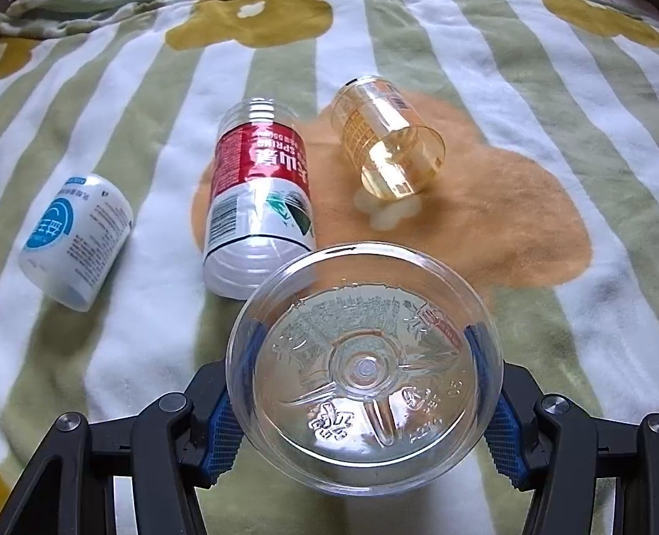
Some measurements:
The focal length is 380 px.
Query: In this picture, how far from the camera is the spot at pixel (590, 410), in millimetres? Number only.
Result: 167
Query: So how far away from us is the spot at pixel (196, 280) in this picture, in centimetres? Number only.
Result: 24
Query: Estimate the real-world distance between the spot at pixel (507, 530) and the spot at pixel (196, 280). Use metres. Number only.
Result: 0.23
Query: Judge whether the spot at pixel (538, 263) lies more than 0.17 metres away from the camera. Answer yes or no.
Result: Yes
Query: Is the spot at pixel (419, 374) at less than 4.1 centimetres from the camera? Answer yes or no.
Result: No
